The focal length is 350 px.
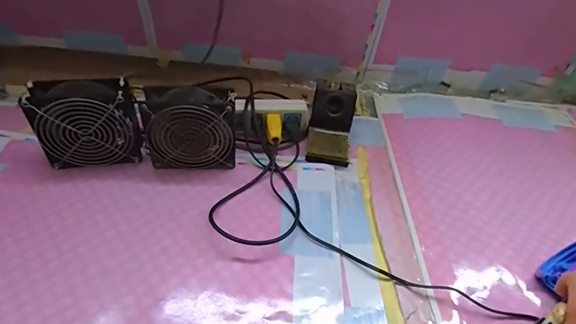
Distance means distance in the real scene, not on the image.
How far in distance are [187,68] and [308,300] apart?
1.509 ft

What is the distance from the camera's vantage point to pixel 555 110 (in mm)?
728

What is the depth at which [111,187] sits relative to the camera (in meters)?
0.489

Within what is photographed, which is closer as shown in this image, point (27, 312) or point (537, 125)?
point (27, 312)

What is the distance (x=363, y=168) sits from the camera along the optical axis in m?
0.568

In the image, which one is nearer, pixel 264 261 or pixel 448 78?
pixel 264 261

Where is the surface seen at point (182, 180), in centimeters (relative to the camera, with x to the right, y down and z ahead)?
(-15.4, 2.7, 51.5)

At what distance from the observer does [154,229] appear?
450mm

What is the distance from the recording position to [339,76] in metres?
0.710

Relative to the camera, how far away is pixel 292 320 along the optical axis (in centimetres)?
38.8

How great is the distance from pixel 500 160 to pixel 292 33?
471 millimetres

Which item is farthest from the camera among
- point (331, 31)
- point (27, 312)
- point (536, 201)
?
point (331, 31)

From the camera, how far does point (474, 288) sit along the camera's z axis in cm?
42.8

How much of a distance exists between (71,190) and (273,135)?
11.47 inches

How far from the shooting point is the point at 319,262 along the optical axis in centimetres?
44.1

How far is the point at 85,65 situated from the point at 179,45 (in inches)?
7.35

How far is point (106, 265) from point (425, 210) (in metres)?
0.424

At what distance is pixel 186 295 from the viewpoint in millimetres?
394

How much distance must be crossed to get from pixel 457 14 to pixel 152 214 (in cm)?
62.4

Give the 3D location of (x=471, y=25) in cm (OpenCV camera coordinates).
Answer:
(34.4, -25.6, 66.6)

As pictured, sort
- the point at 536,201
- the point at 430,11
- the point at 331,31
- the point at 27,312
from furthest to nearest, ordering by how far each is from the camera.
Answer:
the point at 331,31 > the point at 430,11 > the point at 536,201 > the point at 27,312

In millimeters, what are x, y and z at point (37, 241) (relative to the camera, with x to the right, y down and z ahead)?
(-296, 94, 418)

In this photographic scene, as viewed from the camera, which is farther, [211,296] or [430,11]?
[430,11]
